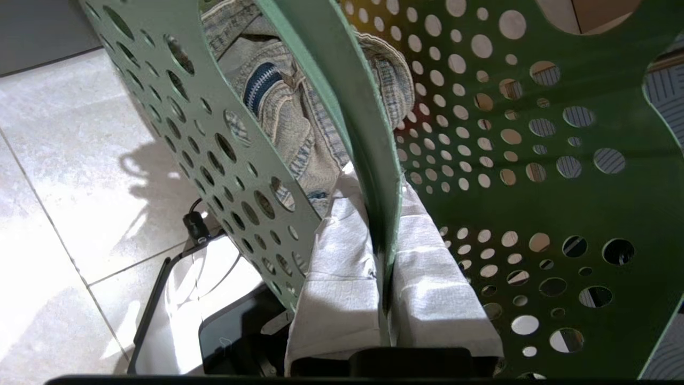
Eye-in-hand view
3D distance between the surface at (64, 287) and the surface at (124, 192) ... 0.193 meters
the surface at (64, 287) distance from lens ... 0.619 meters
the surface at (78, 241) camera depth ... 0.625 meters
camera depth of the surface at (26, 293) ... 0.591 meters
